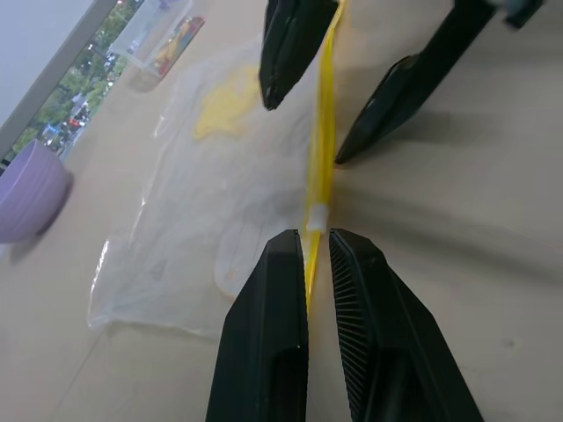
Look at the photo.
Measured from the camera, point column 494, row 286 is 3.4 inches away.
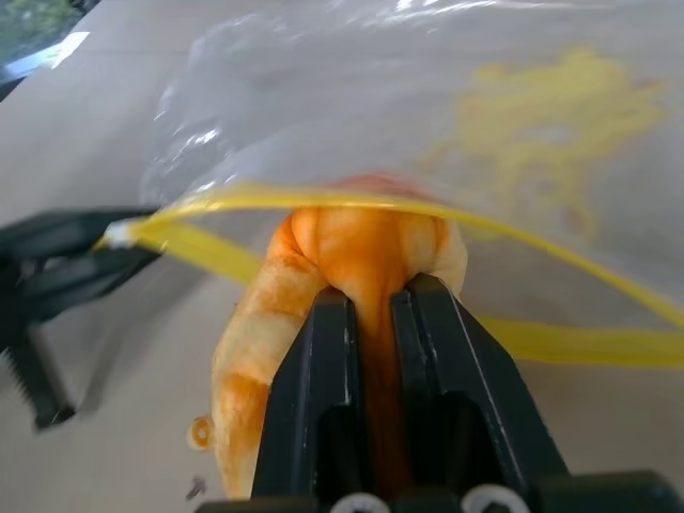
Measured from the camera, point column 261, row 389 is 3.4 inches away.
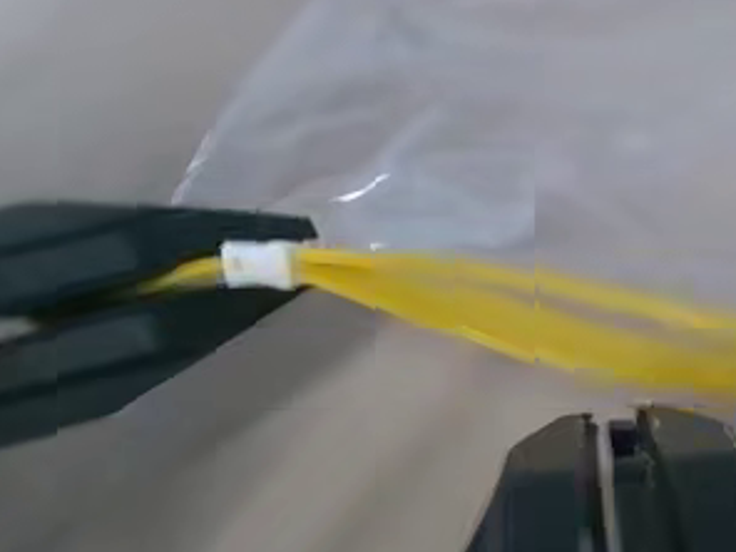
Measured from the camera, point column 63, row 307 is 7.4 inches away.
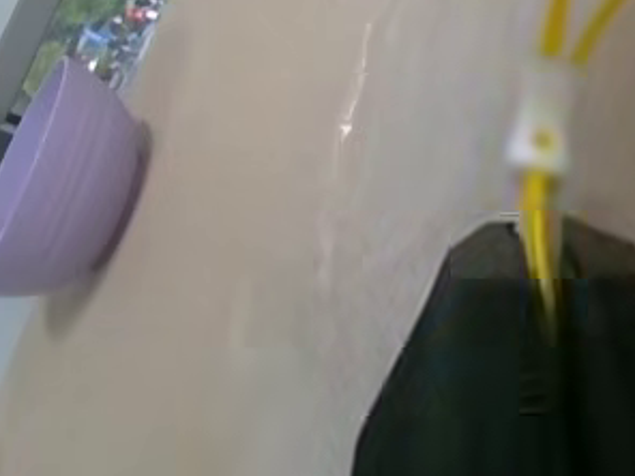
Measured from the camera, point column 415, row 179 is 7.4 inches away.
